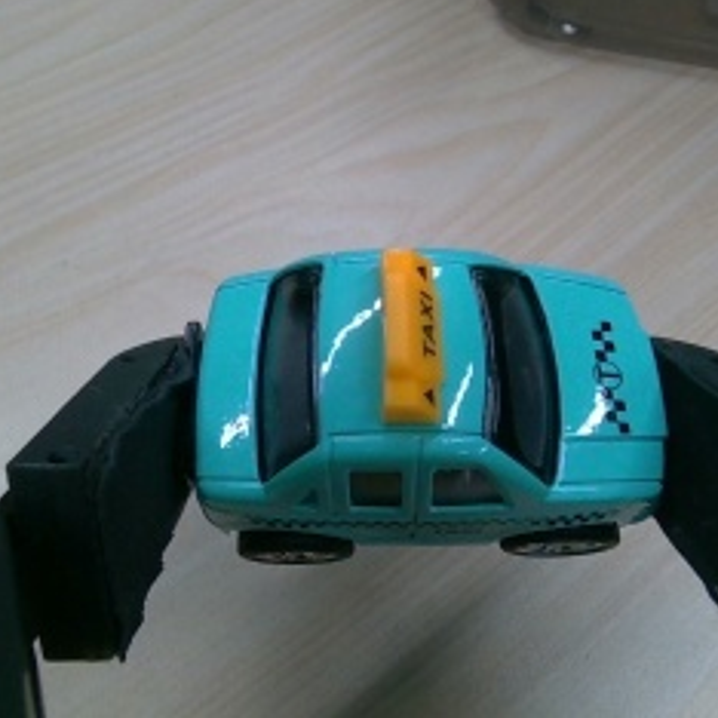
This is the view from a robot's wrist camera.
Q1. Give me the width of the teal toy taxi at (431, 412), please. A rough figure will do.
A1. Looks like 0.03 m.

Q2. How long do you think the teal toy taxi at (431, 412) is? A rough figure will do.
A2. I'd say 0.06 m.

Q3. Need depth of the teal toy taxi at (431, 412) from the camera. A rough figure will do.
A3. Roughly 0.07 m from the viewpoint.

